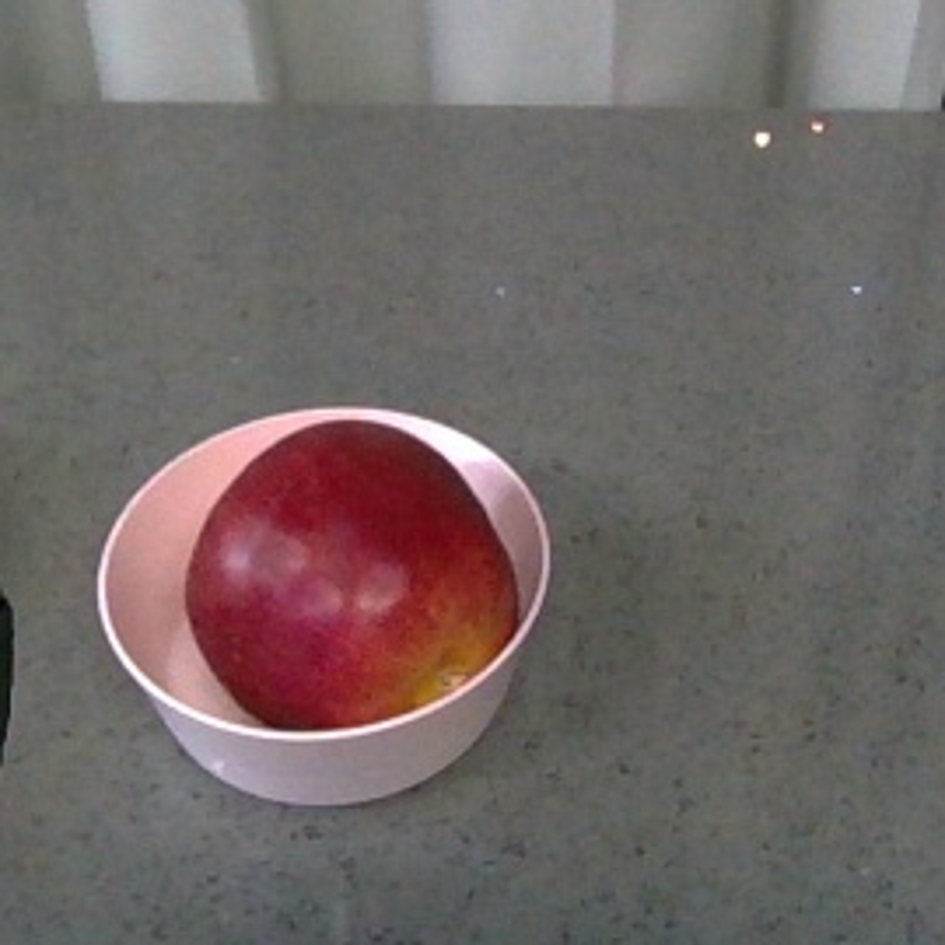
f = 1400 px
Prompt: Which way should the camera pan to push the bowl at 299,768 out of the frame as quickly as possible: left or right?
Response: right

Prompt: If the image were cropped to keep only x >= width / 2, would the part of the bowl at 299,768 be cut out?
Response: yes

